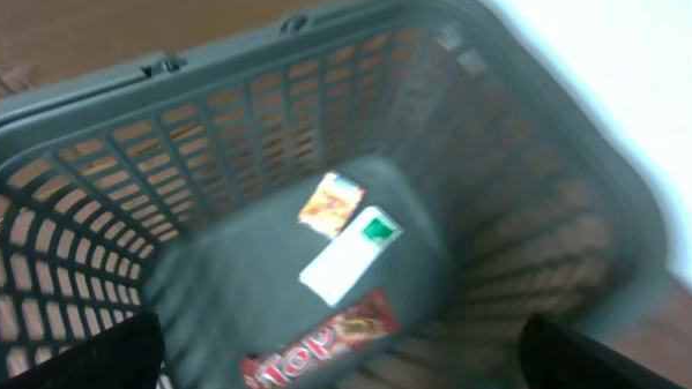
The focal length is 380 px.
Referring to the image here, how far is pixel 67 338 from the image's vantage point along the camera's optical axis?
26.6cm

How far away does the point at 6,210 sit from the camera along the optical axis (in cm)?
24.9

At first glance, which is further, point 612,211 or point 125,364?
point 612,211

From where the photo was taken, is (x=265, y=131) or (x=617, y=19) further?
(x=617, y=19)

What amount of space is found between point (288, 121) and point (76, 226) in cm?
20.8

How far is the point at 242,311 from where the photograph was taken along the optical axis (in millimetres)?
430

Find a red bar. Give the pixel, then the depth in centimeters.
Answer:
(319, 344), 40.8 centimeters

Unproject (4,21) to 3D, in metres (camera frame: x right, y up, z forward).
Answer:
(-0.282, 0.143, 0.304)

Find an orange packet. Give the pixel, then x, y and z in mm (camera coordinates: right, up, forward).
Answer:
(329, 204), at (-20, -13, 464)

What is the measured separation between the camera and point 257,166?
40.9 cm

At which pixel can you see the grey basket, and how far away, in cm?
[544, 200], 33.3 cm

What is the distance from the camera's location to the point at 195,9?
405 millimetres

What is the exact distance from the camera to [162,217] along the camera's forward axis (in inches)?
15.46

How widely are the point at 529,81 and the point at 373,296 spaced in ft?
0.934

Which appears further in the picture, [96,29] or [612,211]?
[96,29]

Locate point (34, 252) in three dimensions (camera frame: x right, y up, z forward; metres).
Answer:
(-0.231, -0.043, 0.270)

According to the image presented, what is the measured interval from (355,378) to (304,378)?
6.0 centimetres

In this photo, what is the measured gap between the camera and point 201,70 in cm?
26.8

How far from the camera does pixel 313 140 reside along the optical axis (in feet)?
1.391

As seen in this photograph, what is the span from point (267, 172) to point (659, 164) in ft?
1.661
